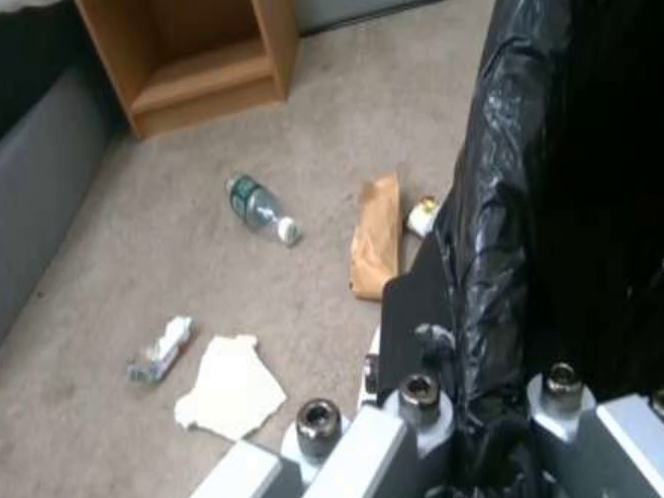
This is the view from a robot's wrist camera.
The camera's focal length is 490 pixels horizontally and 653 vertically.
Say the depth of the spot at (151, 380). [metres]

Maybe 0.740 metres.

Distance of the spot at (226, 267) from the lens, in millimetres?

871 millimetres.

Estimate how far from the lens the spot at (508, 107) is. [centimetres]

Its depth is about 10.8 centimetres.

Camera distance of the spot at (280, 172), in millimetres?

Roughly 1017 millimetres.

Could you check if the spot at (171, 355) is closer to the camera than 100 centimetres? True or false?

true

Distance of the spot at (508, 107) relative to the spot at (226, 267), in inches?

~31.3 inches

